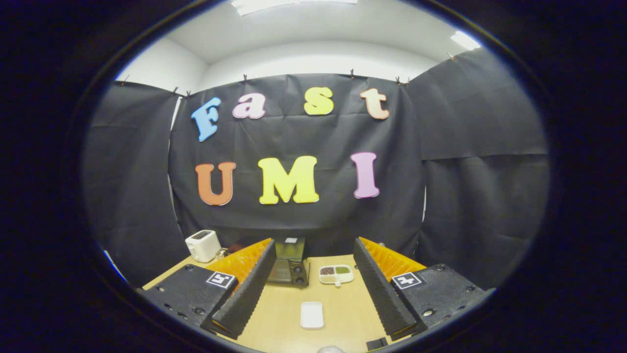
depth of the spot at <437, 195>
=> Depth: 32.0 in.
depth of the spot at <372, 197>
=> Depth: 36.2 in.
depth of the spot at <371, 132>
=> Depth: 36.7 in.
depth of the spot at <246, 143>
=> Depth: 35.4 in.
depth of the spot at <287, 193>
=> Depth: 36.3 in.
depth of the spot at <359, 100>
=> Depth: 36.8 in.
